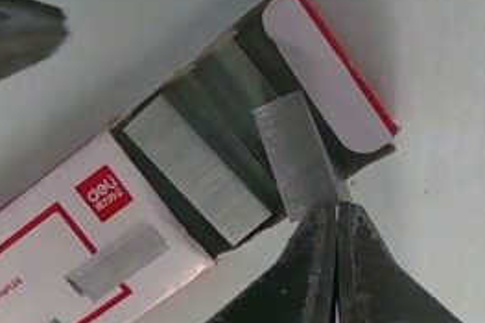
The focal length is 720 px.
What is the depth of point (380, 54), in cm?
16.0
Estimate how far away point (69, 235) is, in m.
0.168
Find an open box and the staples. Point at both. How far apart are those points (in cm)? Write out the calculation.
Open box: at (23, 264), depth ≈ 17.1 cm
Staples: at (294, 150), depth ≈ 15.7 cm
Gap across the image ≈ 7.1 cm
Depth gap = 17.1 − 15.7 = 1.4 cm
Distance = √(gap across the image² + depth gap²) = √(7.1² + 1.4²) = 7.2 cm
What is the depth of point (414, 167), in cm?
16.6
